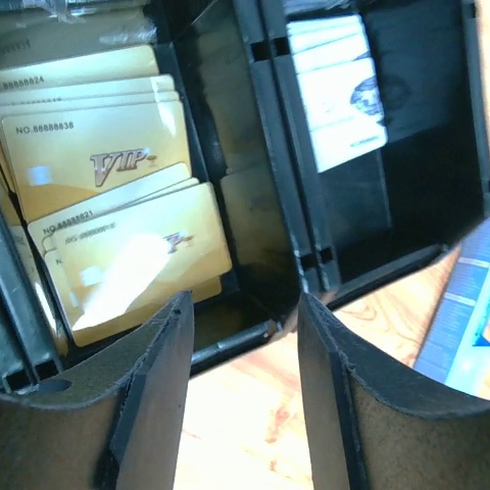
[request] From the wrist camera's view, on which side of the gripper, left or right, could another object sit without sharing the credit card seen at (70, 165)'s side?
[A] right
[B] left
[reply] [A] right
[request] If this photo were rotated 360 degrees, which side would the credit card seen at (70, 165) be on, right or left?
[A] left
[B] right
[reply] [A] left
